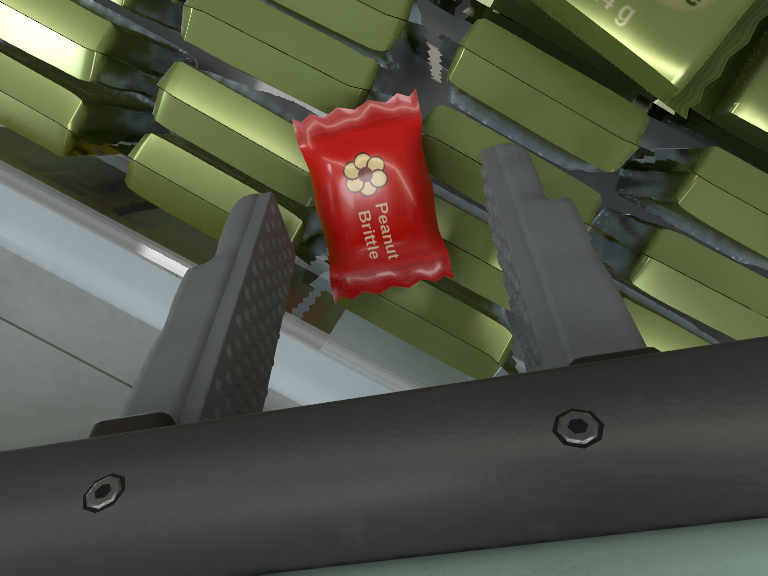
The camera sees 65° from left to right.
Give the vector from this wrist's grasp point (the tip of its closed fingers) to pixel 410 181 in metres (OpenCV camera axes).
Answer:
(0.007, -0.006, 0.000)

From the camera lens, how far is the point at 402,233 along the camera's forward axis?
0.507ft

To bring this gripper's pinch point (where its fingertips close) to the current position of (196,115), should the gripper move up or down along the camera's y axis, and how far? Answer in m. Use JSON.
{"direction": "up", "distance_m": 0.027}

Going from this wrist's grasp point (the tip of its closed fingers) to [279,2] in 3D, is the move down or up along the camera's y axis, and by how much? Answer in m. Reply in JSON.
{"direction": "up", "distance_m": 0.055}

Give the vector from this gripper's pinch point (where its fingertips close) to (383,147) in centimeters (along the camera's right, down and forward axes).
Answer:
(0.0, -1.4, 0.0)

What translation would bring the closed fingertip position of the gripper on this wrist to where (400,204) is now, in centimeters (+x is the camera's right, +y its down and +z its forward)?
(0.4, 0.0, 0.1)

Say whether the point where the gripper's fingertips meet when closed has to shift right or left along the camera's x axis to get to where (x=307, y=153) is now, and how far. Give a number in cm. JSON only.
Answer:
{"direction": "left", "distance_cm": 1.9}

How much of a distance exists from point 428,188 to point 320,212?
2.9 cm

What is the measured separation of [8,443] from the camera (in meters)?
0.739

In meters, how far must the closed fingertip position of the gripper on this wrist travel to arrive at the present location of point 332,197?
0.013

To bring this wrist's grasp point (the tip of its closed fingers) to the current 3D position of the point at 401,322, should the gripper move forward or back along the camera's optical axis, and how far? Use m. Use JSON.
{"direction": "forward", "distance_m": 0.023}

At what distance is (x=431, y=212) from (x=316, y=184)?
31mm

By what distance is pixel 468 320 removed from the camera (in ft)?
0.567

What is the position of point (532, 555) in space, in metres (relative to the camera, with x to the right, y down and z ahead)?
(0.012, 0.022, 0.050)

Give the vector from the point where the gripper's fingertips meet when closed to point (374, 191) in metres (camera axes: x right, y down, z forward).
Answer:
(-0.002, -0.003, 0.001)

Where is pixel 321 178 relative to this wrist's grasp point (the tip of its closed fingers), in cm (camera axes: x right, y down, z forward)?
(-1.6, -0.7, 0.3)

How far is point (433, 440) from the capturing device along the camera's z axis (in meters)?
0.061

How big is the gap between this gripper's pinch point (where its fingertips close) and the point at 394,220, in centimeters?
0.5

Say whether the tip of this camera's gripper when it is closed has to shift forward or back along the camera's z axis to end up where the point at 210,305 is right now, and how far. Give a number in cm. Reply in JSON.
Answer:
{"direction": "back", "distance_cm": 3.9}

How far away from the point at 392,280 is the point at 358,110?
45 mm
